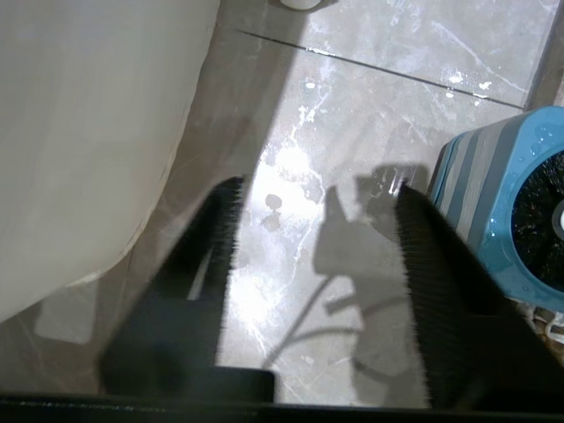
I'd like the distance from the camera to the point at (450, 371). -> Looks like 8 cm.
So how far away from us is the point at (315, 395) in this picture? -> I'd estimate 40 cm.
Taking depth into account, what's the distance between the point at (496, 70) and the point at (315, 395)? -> Just about 37 cm.
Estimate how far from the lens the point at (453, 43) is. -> I'd say 35 cm.
